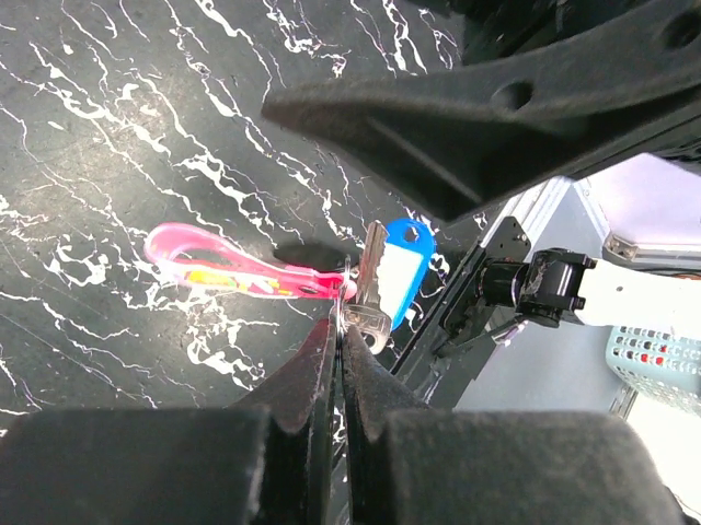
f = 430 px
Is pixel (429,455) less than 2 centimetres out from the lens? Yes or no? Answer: No
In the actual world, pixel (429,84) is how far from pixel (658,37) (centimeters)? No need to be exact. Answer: 5 centimetres
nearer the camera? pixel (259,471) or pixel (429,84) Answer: Pixel (259,471)
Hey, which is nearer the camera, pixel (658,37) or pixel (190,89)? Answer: Pixel (658,37)
